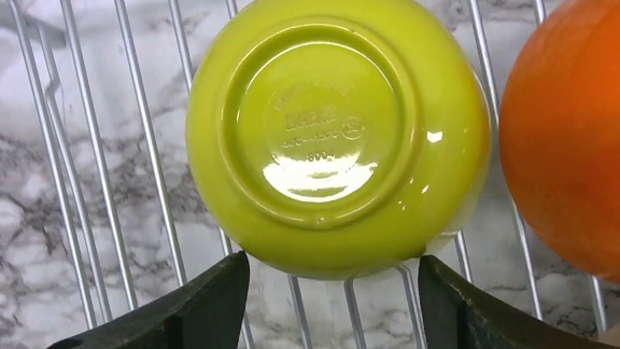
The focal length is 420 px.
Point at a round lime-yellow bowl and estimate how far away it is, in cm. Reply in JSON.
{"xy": [338, 125], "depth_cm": 11.8}
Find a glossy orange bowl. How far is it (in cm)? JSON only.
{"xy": [594, 117], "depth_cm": 12.1}
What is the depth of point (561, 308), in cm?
20.6
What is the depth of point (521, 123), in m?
0.148
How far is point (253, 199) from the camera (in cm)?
11.9
